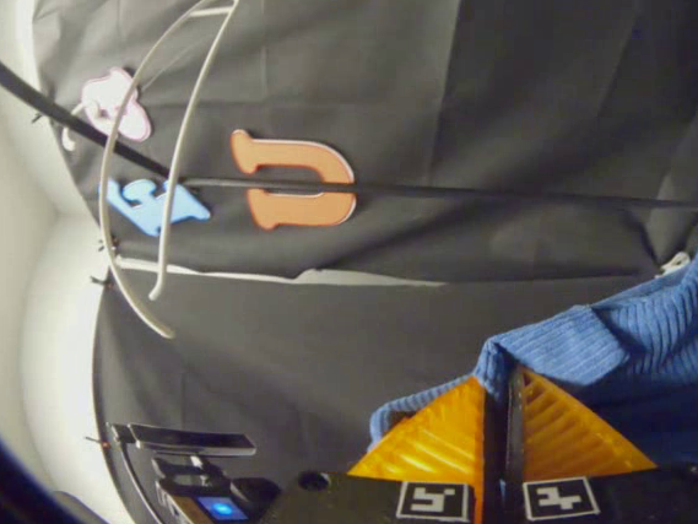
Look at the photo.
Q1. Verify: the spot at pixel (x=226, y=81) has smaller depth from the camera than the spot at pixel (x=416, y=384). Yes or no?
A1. Yes

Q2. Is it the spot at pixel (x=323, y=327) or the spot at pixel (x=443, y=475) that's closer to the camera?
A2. The spot at pixel (x=443, y=475)

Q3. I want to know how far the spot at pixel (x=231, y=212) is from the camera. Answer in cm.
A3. 96.4 cm

